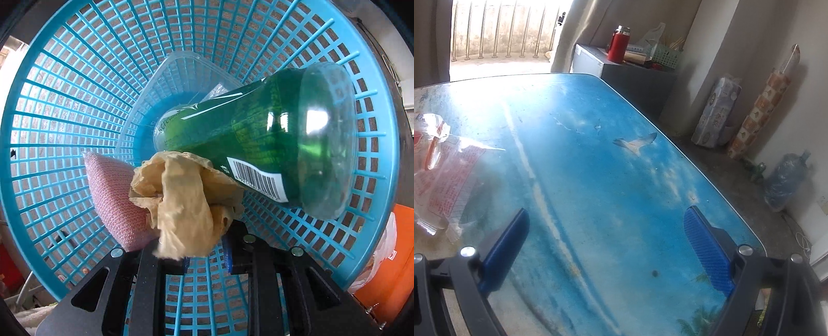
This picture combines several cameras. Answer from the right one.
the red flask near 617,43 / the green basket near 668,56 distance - 39.8 centimeters
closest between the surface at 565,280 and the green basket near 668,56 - the surface at 565,280
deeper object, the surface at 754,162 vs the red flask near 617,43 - the surface at 754,162
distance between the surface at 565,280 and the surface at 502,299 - 5.9 centimeters
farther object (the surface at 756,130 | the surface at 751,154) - the surface at 751,154
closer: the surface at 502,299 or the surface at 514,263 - the surface at 502,299
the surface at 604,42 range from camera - 107.4 centimeters
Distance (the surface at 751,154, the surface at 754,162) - 8.9 centimeters
